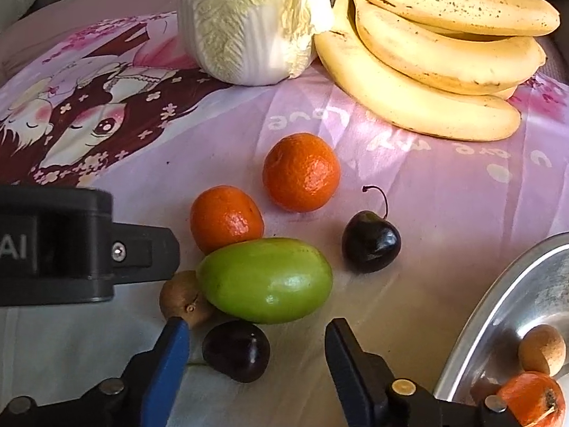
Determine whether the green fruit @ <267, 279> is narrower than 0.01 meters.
no
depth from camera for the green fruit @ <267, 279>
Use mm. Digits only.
121
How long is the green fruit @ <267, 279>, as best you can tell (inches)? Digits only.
2.1
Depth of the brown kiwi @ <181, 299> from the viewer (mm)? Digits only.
133
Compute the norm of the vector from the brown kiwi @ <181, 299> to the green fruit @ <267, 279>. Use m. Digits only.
0.038
